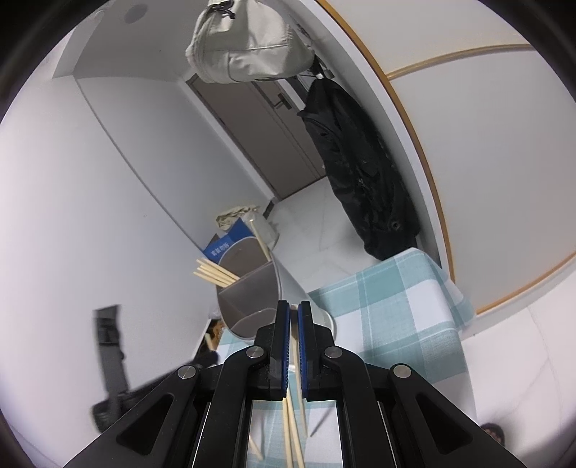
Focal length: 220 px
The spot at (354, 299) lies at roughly 0.34 m from the camera.
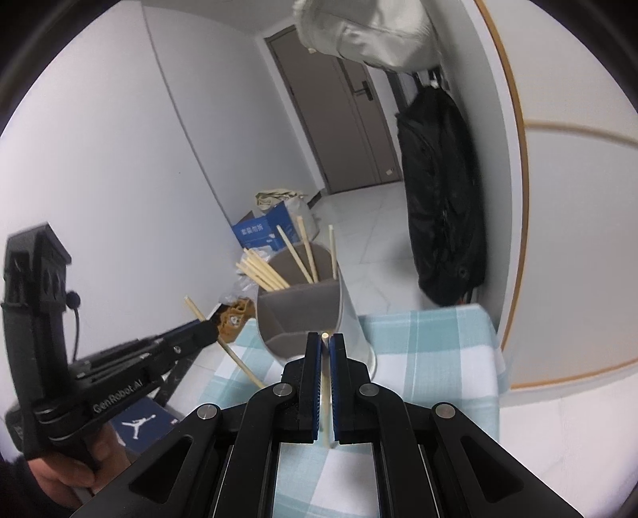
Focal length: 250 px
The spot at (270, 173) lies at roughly 1.88 m from the camera.
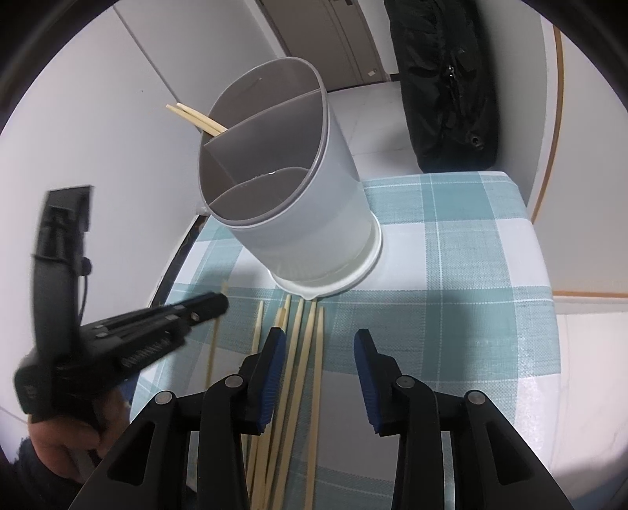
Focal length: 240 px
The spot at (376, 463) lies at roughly 0.12 m from the camera.
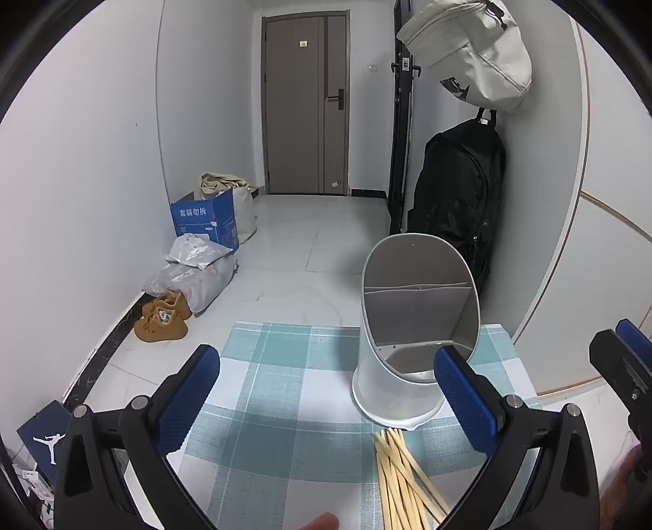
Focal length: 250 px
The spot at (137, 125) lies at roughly 0.75 m from the camera.
